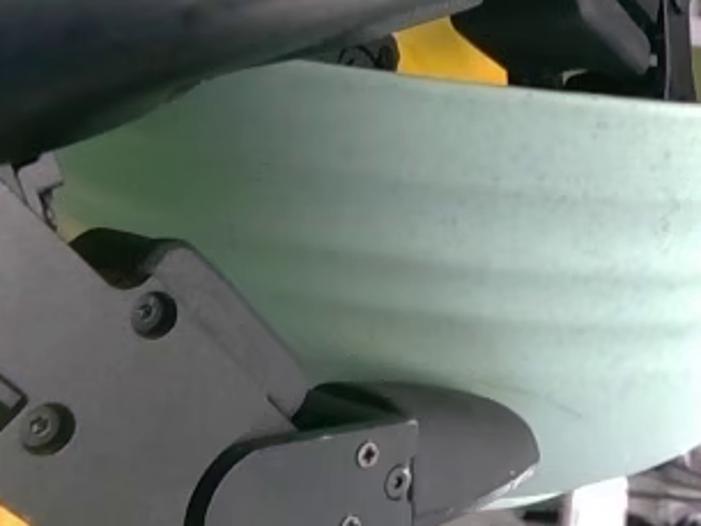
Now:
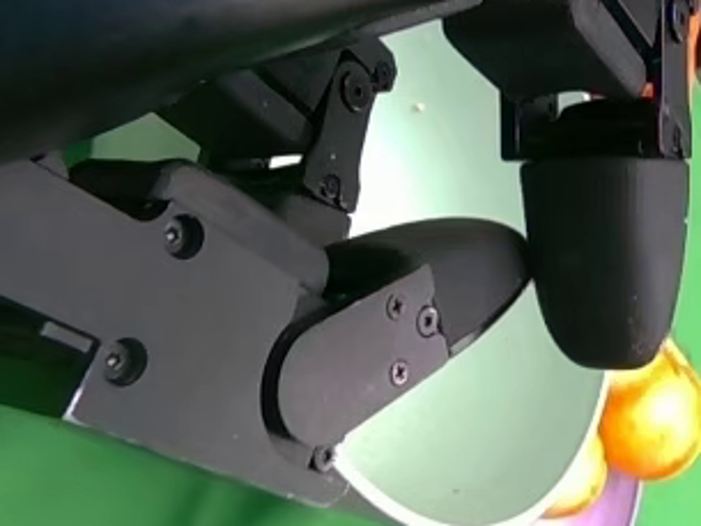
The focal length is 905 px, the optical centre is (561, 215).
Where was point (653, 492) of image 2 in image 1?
hidden
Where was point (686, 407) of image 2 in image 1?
hidden
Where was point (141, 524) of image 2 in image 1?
out of view
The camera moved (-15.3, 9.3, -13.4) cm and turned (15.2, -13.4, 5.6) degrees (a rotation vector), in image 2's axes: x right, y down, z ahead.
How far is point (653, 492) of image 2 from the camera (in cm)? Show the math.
Match in image 1: hidden, so can't triangulate
Estimated depth: about 58.6 cm
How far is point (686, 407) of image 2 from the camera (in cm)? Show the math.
Match in image 1: hidden, so can't triangulate
Estimated depth: about 43.5 cm
